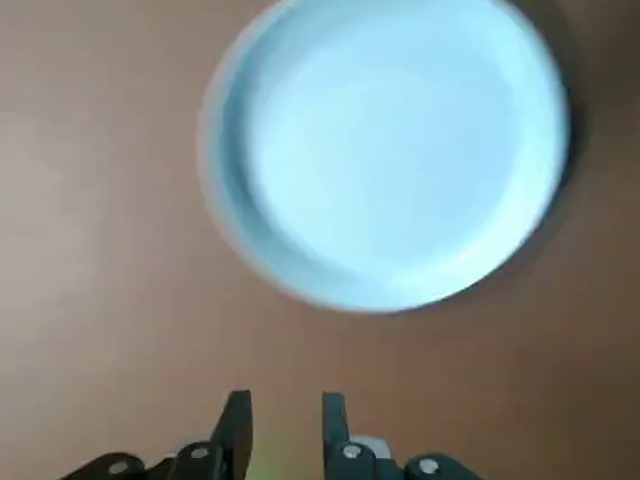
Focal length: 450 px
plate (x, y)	<388, 138>
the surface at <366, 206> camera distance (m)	0.26
